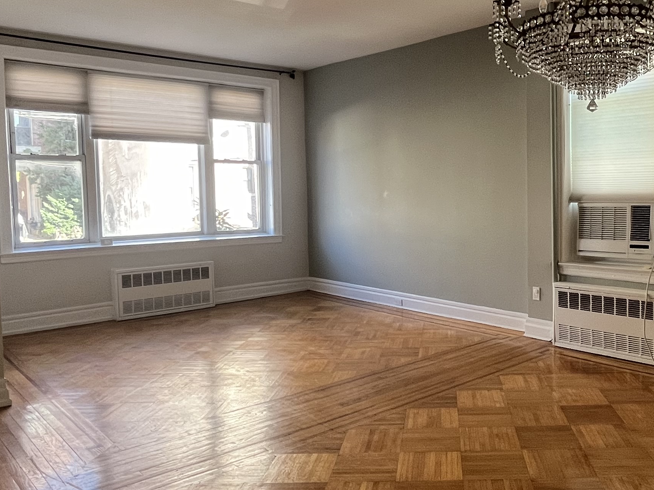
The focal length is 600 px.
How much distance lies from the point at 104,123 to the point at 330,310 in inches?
112

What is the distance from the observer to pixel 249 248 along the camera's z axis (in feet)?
23.6

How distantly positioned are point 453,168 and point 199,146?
2898 millimetres

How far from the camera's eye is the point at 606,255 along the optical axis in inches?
166

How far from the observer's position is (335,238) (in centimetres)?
723

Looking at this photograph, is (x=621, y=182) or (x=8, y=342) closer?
(x=621, y=182)

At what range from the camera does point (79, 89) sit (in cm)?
619

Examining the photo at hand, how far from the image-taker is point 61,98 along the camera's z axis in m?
6.13

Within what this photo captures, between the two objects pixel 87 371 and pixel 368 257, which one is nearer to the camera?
pixel 87 371

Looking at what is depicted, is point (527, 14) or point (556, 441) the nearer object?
point (556, 441)

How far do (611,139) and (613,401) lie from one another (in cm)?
194

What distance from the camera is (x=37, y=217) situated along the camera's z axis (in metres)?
6.17

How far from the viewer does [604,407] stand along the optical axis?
323 centimetres

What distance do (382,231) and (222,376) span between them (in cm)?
273

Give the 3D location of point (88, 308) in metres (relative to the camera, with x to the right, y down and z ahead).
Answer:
(-2.16, 0.59, 6.34)

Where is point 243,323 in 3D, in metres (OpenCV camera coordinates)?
(-0.70, 0.73, 5.97)

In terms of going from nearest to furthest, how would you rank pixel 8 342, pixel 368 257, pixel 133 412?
pixel 133 412 < pixel 8 342 < pixel 368 257

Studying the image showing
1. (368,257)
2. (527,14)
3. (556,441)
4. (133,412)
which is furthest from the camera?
(368,257)

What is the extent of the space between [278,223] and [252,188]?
51 centimetres

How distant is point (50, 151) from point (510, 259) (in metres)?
4.33

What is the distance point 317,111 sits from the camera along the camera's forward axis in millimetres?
7252

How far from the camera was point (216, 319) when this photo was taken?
6225mm

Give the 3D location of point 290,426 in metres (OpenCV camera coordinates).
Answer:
(-0.15, 0.97, 3.36)
